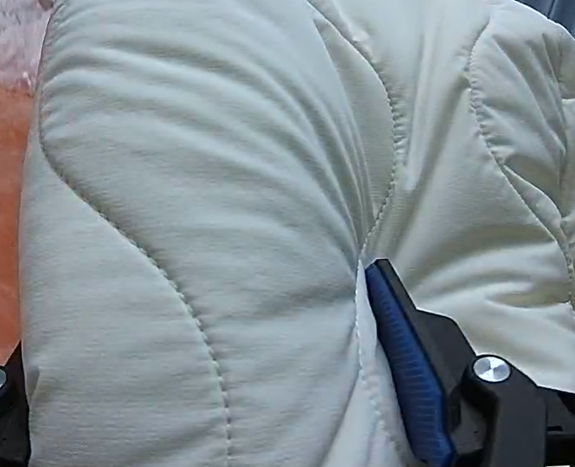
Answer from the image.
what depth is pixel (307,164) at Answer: About 10 cm.
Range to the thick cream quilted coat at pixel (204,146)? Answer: Its depth is about 9 cm.
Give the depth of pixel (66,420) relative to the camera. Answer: 7 cm from the camera.
